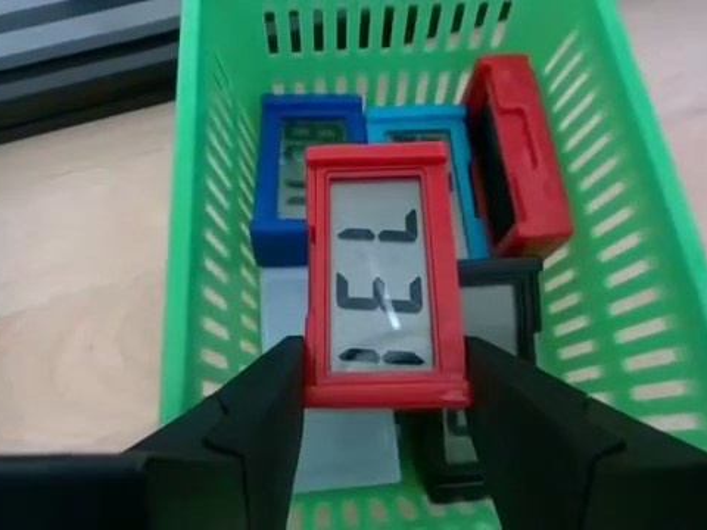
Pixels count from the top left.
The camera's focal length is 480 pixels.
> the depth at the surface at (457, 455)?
11.9 cm
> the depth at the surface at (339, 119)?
15.9 cm
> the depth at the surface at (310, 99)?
15.9 cm
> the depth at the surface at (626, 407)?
12.2 cm
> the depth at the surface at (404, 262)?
11.0 cm
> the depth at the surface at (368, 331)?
10.5 cm
